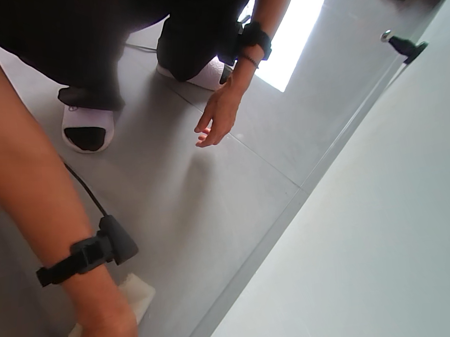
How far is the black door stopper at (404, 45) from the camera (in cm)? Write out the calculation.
Opposite edges: (385, 31), (414, 59)
Real span ≈ 8.3 cm
Span in pixels = √((414 - 385)² + (59 - 31)²) = 40 px
Focal length ≈ 200 px
Distance = focal length × real span / span in pixels = 200 × 8.3 / 40 = 41.5 cm
